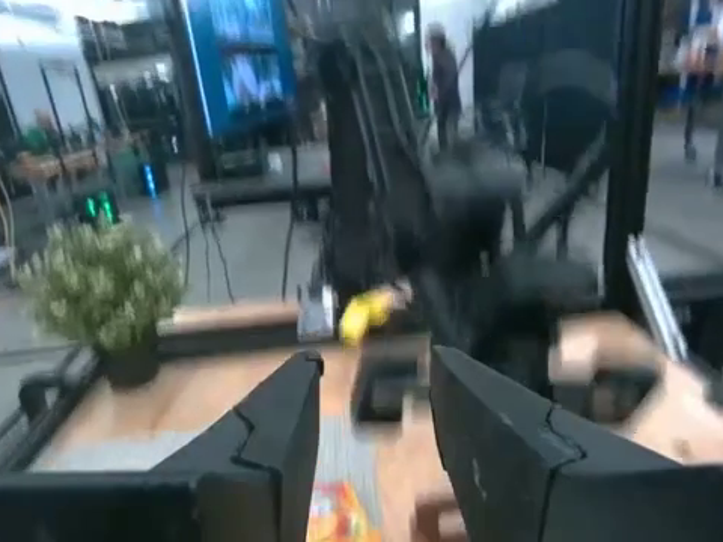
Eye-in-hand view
**Question:** the camera and pixel (234, 440) more than 10 centimeters apart? True or false?
**Answer:** false

**Question:** Determine the distance from pixel (652, 298) to pixel (234, 440).
**Answer:** 67.1 centimeters

**Question:** How far away from the viewer does pixel (82, 265) sit?
**Answer:** 51.8 centimeters

**Question:** the depth at pixel (696, 407)?
**Answer:** 49.7 centimeters

**Question:** Estimate the true distance between pixel (82, 265) and pixel (12, 54).
**Answer:** 477.3 centimeters

**Question:** Is pixel (12, 54) nearer to the camera than pixel (559, 437), or the other way round?
**Answer:** pixel (559, 437)

**Question:** Give me the direct distance from pixel (329, 228) to pixel (696, 407).
**Answer:** 43.5 centimeters

**Question:** At what distance from the camera does pixel (329, 228) appear?
**Answer:** 62.7 centimeters

